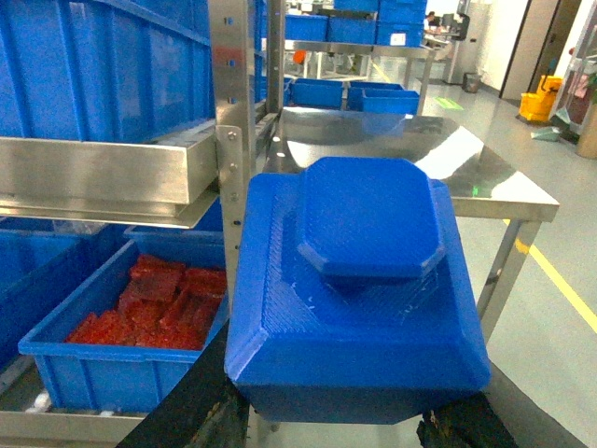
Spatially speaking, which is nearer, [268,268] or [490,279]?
[268,268]

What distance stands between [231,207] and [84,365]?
0.416 metres

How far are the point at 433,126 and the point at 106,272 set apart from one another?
99.2cm

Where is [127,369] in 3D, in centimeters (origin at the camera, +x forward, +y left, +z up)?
(70.2, 33.7, -25.4)

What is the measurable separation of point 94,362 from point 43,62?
527mm

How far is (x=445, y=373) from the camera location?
6.3 cm

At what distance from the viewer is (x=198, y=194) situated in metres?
0.493

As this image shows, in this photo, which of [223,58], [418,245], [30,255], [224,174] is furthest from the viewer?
[30,255]

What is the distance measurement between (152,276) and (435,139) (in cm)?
85.3

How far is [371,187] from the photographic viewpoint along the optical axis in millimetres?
68

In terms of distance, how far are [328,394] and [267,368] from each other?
1.3 cm

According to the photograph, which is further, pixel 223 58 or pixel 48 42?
pixel 223 58

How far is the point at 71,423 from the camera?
72.7 centimetres

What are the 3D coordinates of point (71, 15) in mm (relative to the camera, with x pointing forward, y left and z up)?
(394, 247, 229)

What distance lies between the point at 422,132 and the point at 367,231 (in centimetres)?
109.3

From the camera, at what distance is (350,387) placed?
65 mm

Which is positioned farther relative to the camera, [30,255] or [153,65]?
[30,255]

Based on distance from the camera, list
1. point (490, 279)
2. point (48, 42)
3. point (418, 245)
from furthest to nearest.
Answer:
point (490, 279), point (48, 42), point (418, 245)

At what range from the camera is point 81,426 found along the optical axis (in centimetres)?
73.0

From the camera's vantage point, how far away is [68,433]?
737mm

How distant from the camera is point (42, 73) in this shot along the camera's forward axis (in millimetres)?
412

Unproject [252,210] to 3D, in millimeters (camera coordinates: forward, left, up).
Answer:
(75, 11, 5)

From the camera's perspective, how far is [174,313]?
91.6 centimetres
